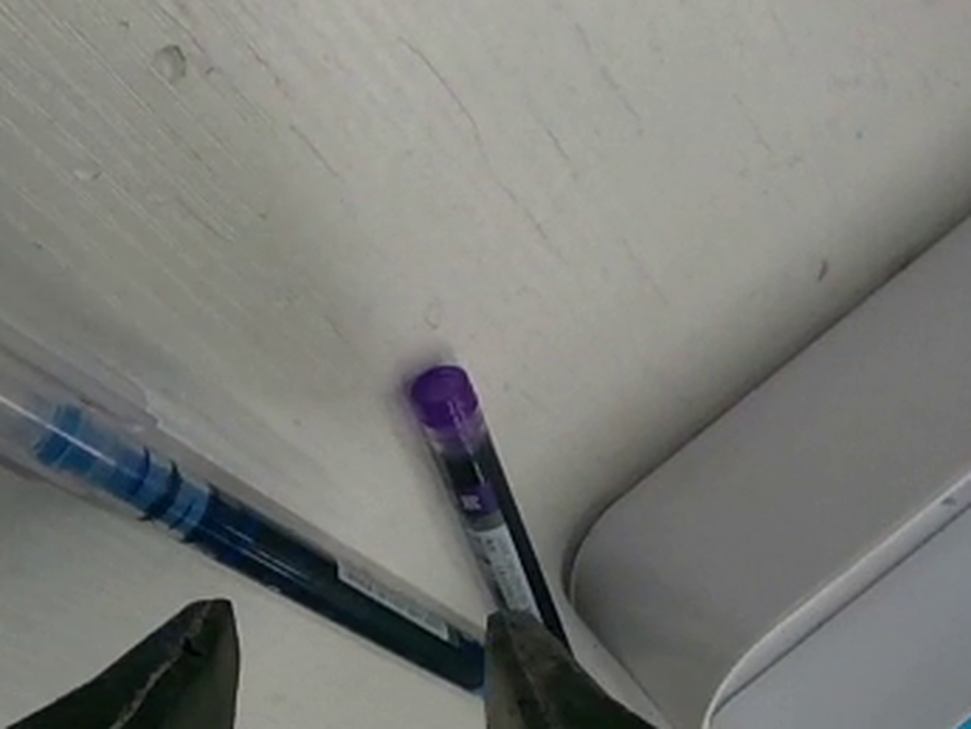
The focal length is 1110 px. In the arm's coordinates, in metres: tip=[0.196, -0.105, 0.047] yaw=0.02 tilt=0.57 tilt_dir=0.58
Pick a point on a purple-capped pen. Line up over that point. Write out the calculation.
Purple-capped pen: pixel (468, 488)
Spot straight below the gripper: (273, 517)
Gap right in the picture ≈ 0.032 m
Gap up in the picture ≈ -0.002 m
Picture right, in the arm's axes = (cos(yaw), sin(yaw)) = (cos(0.02), sin(0.02)) = (1.000, 0.020)
Picture up, in the arm's axes = (-sin(yaw), cos(yaw)) = (-0.020, 1.000)
Move = gap right × picture right + gap up × picture up = 0.032 × (1.000, 0.020) + (-0.002) × (-0.020, 1.000) = (0.032, -0.001) m
Goal = tip + move = (0.196, -0.105) + (0.032, -0.001) = (0.228, -0.106) m
Length of the move = √(0.032² + (-0.001)²) = 0.032 m
Lined up before the move (within 0.02 m)? 0.032 ≥ 0.02, so no
